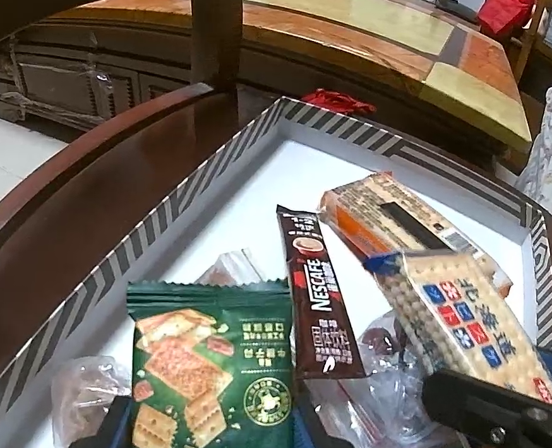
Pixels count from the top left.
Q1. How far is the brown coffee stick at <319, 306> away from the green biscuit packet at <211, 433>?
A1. 72 mm.

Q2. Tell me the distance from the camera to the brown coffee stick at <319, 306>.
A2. 152 mm.

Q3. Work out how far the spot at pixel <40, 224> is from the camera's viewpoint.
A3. 225 mm.

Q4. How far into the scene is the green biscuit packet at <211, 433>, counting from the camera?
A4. 94 mm.

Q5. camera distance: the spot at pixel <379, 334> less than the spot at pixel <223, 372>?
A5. No.

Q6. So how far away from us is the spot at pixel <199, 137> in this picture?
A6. 316 mm.

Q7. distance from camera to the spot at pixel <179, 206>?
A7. 207 mm.

